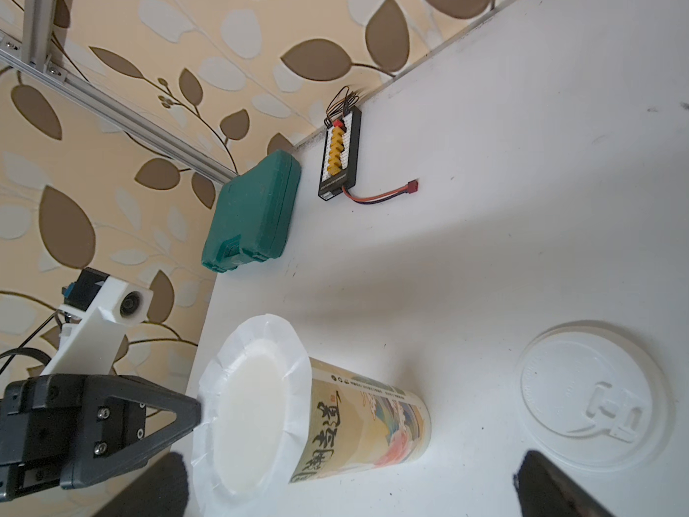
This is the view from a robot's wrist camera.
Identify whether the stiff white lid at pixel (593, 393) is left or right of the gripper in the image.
Looks like right.
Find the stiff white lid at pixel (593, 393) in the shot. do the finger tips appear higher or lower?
In the shot, the finger tips appear lower than the stiff white lid at pixel (593, 393).
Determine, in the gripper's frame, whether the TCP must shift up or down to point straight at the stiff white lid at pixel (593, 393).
Move the gripper down.
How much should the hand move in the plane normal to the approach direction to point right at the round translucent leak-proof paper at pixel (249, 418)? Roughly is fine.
Go 60 millimeters left and 76 millimeters down.
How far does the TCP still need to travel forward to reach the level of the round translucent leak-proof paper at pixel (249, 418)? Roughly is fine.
89 millimeters more.
